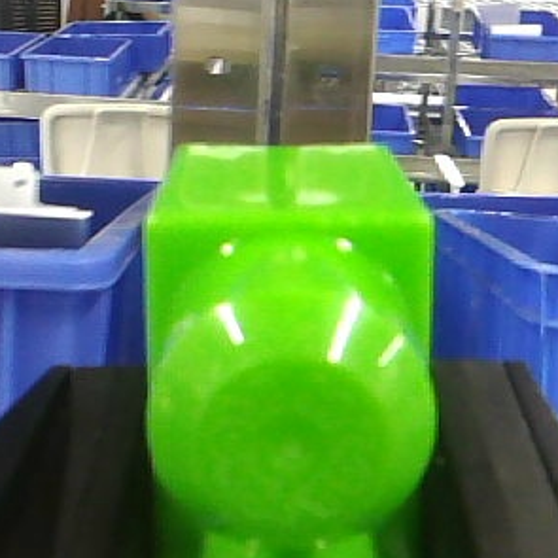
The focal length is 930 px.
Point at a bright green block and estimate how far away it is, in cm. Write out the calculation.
Location: (288, 252)
Endpoints: (150, 400), (432, 400)
Apparent size = 432 − 150 = 282 px
Physical size ≈ 2.8 cm
Depth = focal length × physical size ÷ apparent size = 930 × 2.8 ÷ 282 = 9.2 cm
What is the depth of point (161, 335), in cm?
9.6
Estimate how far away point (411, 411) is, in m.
0.089
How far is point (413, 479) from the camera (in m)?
0.089
